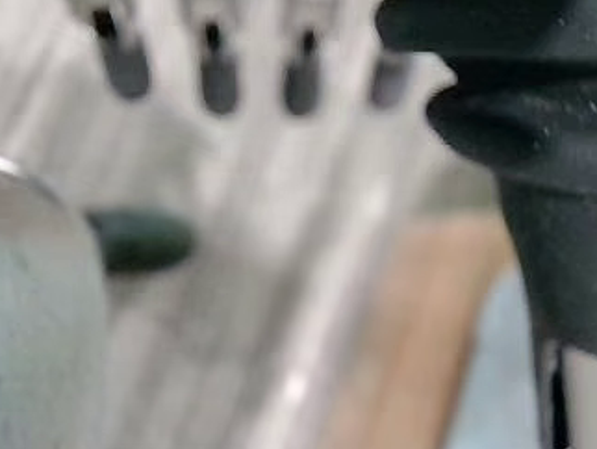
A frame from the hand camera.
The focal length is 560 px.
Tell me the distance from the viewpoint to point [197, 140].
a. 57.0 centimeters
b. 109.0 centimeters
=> a. 57.0 centimeters
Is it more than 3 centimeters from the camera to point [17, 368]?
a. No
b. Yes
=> b. Yes
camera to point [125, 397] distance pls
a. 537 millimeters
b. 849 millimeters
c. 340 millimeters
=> a. 537 millimeters
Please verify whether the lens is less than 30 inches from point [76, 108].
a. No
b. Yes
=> b. Yes
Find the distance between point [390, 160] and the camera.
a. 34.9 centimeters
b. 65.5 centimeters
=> b. 65.5 centimeters
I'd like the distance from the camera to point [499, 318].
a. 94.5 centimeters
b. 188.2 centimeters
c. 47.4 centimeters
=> c. 47.4 centimeters
